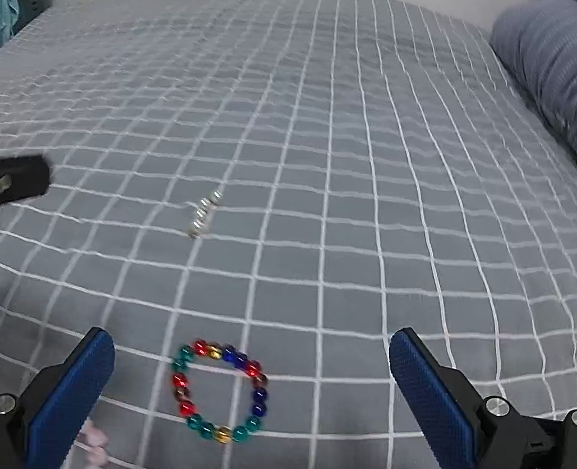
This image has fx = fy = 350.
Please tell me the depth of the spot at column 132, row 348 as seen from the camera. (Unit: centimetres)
approx. 20 centimetres
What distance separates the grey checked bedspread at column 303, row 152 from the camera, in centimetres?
approx. 38 centimetres
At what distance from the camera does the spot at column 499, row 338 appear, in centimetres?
approx. 23 centimetres
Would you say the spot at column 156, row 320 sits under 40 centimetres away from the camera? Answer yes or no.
yes
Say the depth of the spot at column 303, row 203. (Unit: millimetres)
approx. 317 millimetres
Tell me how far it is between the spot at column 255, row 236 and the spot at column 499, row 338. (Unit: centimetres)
approx. 22 centimetres
